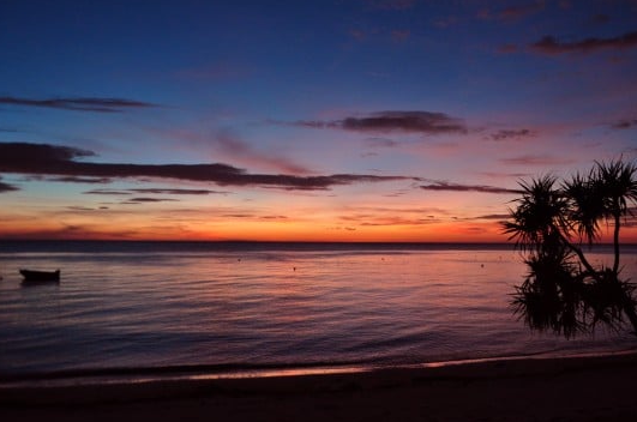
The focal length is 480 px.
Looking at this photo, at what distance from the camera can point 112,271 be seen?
7142 centimetres

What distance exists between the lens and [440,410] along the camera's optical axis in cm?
1233

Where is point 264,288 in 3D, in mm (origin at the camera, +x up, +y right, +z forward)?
(-8296, -5775, 51147)

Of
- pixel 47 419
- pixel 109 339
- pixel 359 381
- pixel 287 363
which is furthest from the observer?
pixel 109 339

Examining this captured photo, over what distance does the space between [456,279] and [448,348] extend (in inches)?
1576

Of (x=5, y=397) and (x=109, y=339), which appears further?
(x=109, y=339)

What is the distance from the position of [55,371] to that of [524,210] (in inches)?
692

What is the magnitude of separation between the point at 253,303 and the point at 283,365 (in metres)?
19.2

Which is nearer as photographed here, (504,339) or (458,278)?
(504,339)

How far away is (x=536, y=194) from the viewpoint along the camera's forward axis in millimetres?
9389

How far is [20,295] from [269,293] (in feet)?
72.2

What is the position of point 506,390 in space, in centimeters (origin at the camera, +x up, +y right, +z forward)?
(-533, 558, 1432)

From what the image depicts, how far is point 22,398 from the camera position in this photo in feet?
44.8

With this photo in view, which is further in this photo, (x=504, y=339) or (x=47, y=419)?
(x=504, y=339)

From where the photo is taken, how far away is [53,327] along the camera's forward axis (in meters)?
26.8

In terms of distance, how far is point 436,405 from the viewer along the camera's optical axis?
12.7 metres

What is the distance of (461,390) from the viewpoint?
14.4 metres

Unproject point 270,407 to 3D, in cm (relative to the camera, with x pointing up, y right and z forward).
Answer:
(-522, -128, 1270)

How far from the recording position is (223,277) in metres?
63.5

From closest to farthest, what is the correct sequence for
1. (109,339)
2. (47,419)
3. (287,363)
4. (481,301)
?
(47,419), (287,363), (109,339), (481,301)

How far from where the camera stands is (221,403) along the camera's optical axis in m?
12.9

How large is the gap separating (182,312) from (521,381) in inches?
932

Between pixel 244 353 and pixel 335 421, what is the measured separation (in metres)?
10.7
